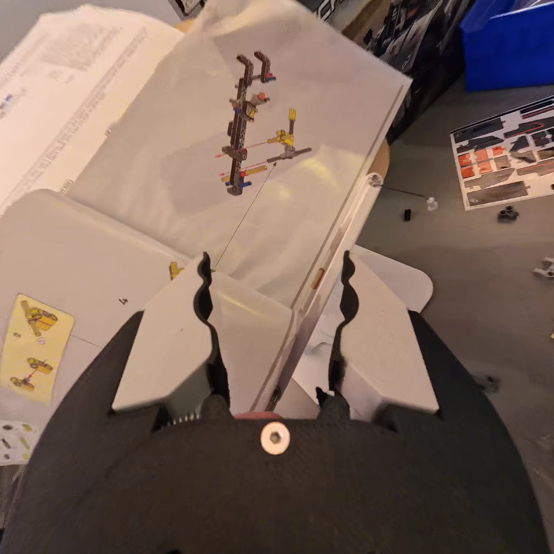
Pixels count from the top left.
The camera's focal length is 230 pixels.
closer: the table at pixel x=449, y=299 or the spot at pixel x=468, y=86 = the table at pixel x=449, y=299
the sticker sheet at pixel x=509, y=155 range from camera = 32 cm
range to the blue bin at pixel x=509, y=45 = 31 cm
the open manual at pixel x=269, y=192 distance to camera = 19 cm
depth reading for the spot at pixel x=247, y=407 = 15 cm
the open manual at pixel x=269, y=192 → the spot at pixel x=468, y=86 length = 44 cm
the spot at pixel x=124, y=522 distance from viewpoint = 4 cm
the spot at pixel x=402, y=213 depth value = 36 cm
